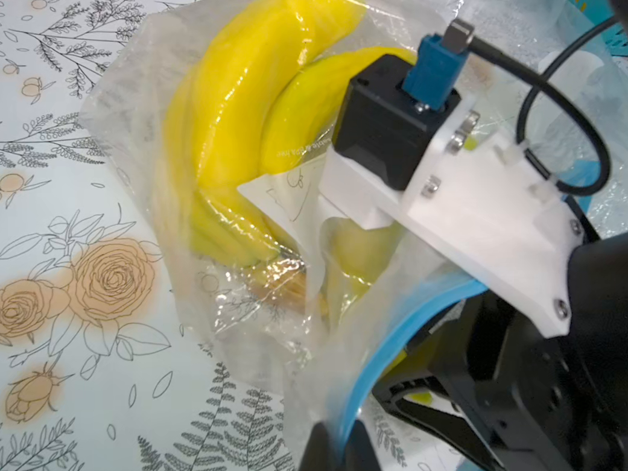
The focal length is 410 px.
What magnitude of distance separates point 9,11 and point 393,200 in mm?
296

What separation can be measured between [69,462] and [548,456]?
188 mm

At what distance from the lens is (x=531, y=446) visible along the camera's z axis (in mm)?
108

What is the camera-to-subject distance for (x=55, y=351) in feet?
0.660

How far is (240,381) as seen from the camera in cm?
20.8

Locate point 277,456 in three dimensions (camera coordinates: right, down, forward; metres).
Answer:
(-0.016, 0.096, 0.199)

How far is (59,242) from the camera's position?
220 millimetres

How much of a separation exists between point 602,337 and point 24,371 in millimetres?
231

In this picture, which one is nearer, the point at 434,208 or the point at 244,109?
the point at 434,208

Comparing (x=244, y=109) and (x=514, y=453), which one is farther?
(x=244, y=109)

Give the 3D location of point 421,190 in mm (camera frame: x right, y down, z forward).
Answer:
(32, -13, 118)

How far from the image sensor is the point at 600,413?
11.7cm

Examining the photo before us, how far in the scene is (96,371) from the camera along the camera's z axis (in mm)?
201

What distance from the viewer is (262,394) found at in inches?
8.15

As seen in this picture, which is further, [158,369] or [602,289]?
[158,369]

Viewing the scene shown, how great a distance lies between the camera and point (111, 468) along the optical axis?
0.188m

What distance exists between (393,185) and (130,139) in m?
0.186
